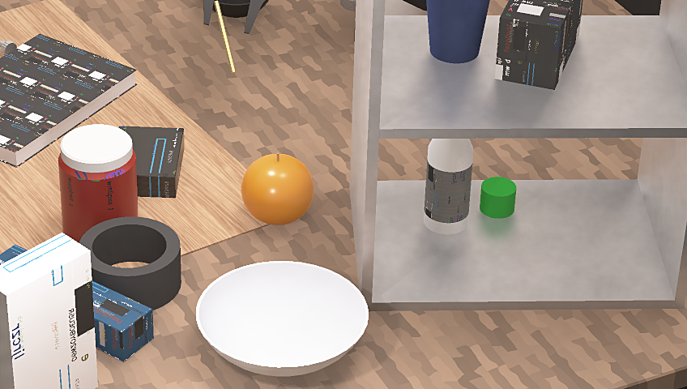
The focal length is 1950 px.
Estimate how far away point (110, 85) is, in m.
2.301
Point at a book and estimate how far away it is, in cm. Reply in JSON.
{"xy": [52, 94], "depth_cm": 228.1}
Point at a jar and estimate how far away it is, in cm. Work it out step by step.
Location: (96, 177)
Opposite edges: (94, 125), (101, 222)
Size in the image = √((101 − 94)² + (222 − 125)²) = 97 px
True size ≈ 10.3 cm
Distance = focal length × true size / size in the image = 1950 × 10.3 / 97 = 207.1 cm
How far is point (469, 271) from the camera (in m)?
2.038
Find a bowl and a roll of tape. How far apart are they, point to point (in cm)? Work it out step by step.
Bowl: at (282, 317), depth ≈ 197.5 cm
Roll of tape: at (136, 247), depth ≈ 204.0 cm
Gap in the image plane ≈ 16.9 cm
Depth gap = 204.0 − 197.5 = 6.5 cm
Distance = √(gap in the image plane² + depth gap²) = √(16.9² + 6.5²) = 18.1 cm
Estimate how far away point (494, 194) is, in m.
2.104
